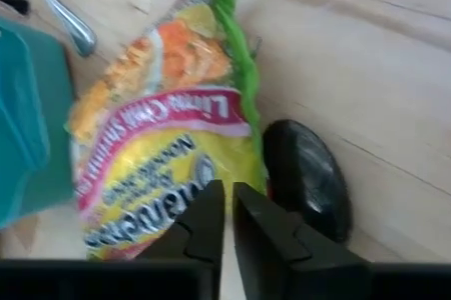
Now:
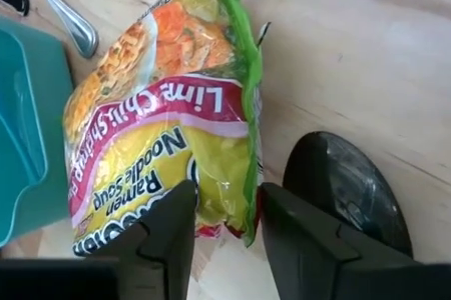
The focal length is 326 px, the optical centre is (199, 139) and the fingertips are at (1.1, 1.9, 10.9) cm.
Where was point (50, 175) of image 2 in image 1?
[51, 165]
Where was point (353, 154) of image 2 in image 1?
[312, 140]
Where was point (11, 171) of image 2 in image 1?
[11, 162]
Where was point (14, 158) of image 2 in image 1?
[14, 149]
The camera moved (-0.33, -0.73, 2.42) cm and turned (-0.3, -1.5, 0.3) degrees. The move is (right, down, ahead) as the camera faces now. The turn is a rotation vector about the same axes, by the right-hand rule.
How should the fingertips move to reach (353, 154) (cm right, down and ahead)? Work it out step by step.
In image 1: (312, 140)
Lens distortion: small
Without the rotation = (312, 140) rotated by (0.3, 1.5, -0.3) degrees = (322, 138)
Parallax in x = 322 - 353 = -31 px
Pixels from centre = 322 - 199 = 123 px
Depth = (focal length * move right - pixels from centre * move ahead) / parallax = (326 * (-0.33) - 123 * 2.42) / (-31) = (-107.58 - 297.66) / (-31) = -405.24 / (-31) = 13.1 cm
Right of the camera = (x - centre x) * depth / focal length = (353 - 199) * 13.1 / 326 = 6.2 cm
Down from the camera = (y - centre y) * depth / focal length = (154 - 139) * 13.1 / 326 = 0.6 cm
From the fingertips = (right, down, depth) - fingertips = (6.2, 0.6, 13.1) - (1.1, 1.9, 10.9) = (5.1, -1.3, 2.2) cm
Between the fingers? no
